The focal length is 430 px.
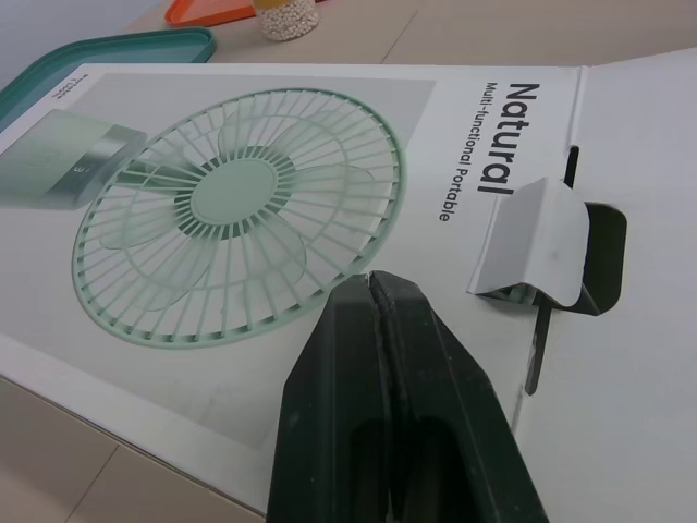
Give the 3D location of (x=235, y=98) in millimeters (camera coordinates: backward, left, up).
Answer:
(-173, 47, 66)

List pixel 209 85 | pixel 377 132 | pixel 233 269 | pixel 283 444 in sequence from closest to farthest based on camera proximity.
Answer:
pixel 283 444
pixel 233 269
pixel 377 132
pixel 209 85

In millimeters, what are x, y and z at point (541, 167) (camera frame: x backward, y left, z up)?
(-119, -53, 26)

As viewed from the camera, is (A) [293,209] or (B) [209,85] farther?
(B) [209,85]

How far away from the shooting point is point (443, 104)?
14.4 cm

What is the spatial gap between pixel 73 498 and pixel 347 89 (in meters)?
0.204

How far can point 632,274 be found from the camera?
0.317 ft

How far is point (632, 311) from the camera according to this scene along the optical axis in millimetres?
92

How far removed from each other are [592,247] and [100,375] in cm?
12.6

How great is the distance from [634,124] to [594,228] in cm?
4.0

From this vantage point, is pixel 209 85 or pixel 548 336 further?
pixel 209 85

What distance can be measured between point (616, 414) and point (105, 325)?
0.125m

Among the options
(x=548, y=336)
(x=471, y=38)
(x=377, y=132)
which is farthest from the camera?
(x=471, y=38)

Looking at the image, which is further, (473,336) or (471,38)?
(471,38)

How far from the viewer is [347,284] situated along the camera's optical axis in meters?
0.096

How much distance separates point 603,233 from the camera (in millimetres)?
103

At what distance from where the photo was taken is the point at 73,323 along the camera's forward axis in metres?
0.121

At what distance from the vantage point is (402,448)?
6.1cm

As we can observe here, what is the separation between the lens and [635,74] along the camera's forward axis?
13.0 cm

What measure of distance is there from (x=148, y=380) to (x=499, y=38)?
1.027 feet

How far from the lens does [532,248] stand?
0.317 feet

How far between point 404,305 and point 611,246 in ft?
0.183

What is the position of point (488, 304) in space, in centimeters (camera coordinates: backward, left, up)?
(-9.9, -3.2, -1.0)
